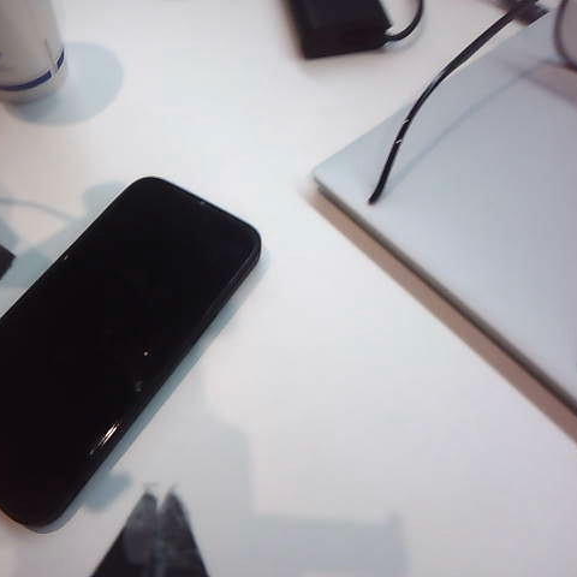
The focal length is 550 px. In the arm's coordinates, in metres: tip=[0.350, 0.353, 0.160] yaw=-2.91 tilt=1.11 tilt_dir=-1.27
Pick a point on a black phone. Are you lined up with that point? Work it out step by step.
Black phone: pixel (45, 396)
Going straight down, the gripper lands at: (225, 567)
Error right in the picture ≈ -0.078 m
Error up in the picture ≈ 0.063 m
Picture right, in the arm's axes = (cos(yaw), sin(yaw)) = (cos(-2.91), sin(-2.91)) = (-0.973, -0.230)
Picture up, in the arm's axes = (-sin(yaw), cos(yaw)) = (0.230, -0.973)
Move = error right · picture right + error up · picture up = -0.078 · (-0.973, -0.230) + 0.063 · (0.230, -0.973) = (0.090, -0.043) m
New position = tip + move = (0.350, 0.353) + (0.090, -0.043) = (0.440, 0.310) m
Distance to move = √(0.090² + (-0.043)²) = 0.100 m
Lined up (within 0.02 m)? 0.100 ≥ 0.02, so no
